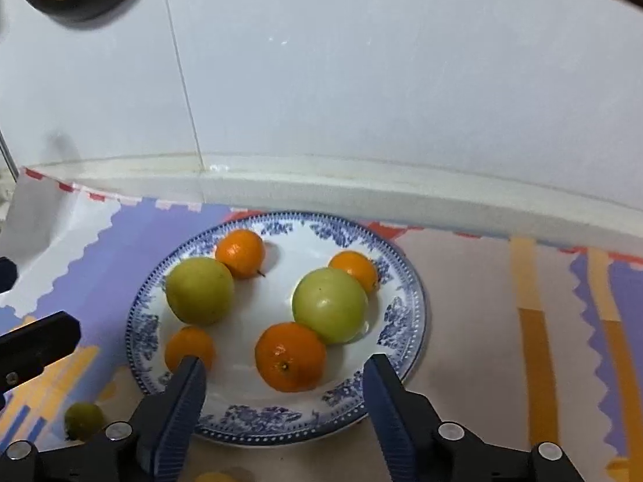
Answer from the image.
Does the larger orange near x=290, y=354 come in wider than 10 cm?
No
Moving the plate near x=245, y=412 toward the green fruit near x=329, y=299: up or down, as seen in the picture?
up
